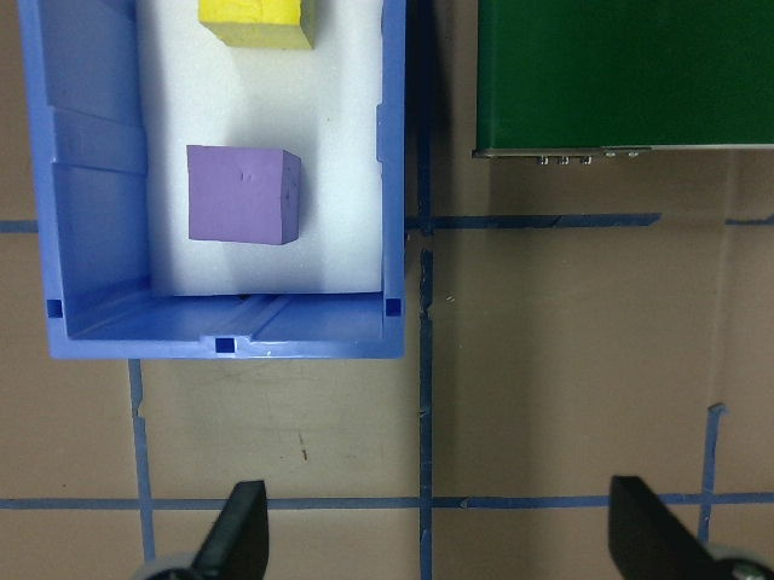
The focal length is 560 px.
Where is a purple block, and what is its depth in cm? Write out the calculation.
Pixel: (243, 190)
Edge pixels: (189, 193), (298, 197)
Apparent size = √((298 − 189)² + (197 − 193)²) = 109 px
Real size ≈ 7.1 cm
Distance from the camera = focal length × real size / apparent size = 560 × 7.1 / 109 = 36.5 cm
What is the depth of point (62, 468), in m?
0.478
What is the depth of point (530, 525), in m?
0.477
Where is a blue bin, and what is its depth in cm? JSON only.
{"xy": [103, 311], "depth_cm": 36.0}
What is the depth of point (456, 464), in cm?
47.1
